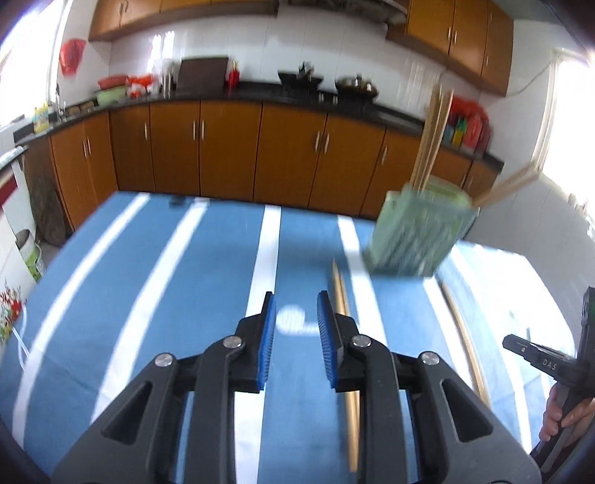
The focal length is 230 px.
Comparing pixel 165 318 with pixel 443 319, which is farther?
pixel 443 319

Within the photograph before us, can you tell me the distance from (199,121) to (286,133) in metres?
0.55

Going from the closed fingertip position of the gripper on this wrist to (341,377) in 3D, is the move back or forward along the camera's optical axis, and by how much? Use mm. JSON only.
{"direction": "back", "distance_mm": 65}

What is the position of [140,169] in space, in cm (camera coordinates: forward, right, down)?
(134.8, -116.5, -54.5)

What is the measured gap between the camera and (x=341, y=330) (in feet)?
0.29

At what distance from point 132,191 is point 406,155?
2076 millimetres

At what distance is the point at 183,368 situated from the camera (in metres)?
0.07

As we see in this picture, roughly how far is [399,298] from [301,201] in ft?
4.38

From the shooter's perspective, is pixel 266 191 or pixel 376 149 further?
pixel 266 191

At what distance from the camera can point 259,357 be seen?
72 millimetres

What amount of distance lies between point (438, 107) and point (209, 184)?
1542 millimetres

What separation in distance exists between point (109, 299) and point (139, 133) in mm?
1538

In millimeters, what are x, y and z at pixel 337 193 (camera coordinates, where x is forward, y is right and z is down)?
(1540, 281, -346)

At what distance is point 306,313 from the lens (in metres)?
0.26

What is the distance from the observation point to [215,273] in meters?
0.28

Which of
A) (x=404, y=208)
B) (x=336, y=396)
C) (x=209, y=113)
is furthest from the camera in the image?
(x=209, y=113)

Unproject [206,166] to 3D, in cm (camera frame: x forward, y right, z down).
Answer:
(138.3, -59.9, -50.7)

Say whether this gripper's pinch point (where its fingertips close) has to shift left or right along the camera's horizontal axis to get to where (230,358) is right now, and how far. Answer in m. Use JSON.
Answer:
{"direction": "left", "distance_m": 0.022}

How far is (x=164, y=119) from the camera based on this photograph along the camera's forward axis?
3.745 feet

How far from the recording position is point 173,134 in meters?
1.21

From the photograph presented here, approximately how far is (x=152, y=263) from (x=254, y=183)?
4.230 feet

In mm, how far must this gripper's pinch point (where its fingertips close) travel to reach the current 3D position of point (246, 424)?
133

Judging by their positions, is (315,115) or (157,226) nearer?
(157,226)

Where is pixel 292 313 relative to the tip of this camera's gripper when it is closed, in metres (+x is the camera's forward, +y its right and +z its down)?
(0.126, -0.004, 0.046)

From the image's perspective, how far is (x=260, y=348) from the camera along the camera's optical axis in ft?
0.25

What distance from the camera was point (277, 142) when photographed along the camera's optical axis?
1.31 m

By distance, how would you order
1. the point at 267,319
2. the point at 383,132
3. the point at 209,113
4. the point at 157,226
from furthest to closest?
1. the point at 383,132
2. the point at 209,113
3. the point at 157,226
4. the point at 267,319
